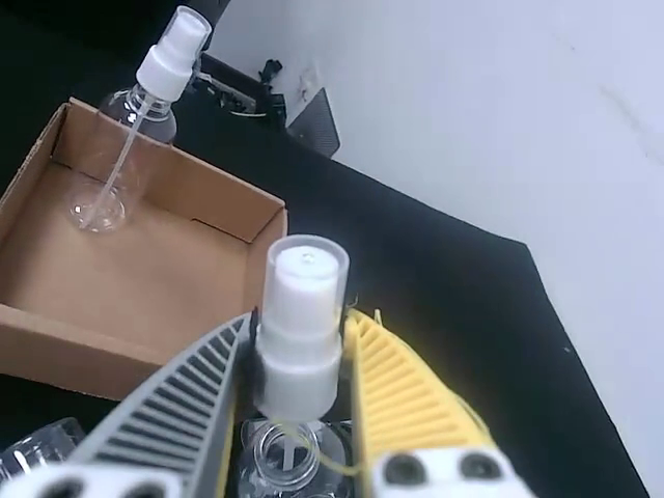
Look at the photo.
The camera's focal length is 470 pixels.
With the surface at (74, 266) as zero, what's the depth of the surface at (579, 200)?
~42.6 centimetres
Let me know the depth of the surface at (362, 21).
~119.9 centimetres
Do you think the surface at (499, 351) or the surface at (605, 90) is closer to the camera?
The surface at (499, 351)
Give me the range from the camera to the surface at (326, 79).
~130.5 centimetres
